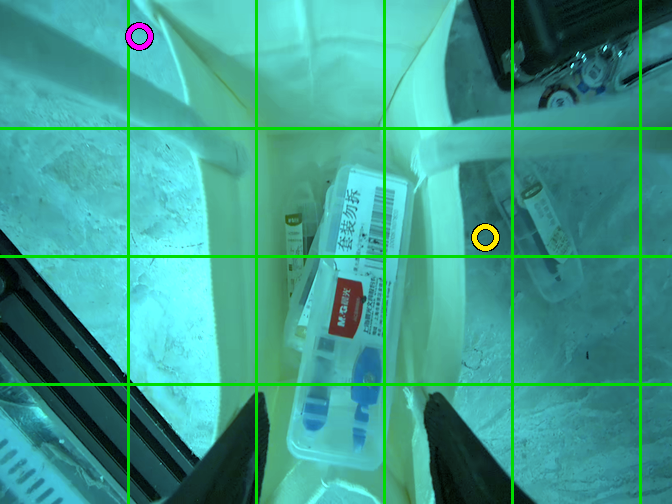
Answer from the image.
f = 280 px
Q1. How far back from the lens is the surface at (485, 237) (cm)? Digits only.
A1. 27.2

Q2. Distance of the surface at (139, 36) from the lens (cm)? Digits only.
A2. 23.9

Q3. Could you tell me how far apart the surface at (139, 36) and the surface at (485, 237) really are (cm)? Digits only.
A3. 34.9

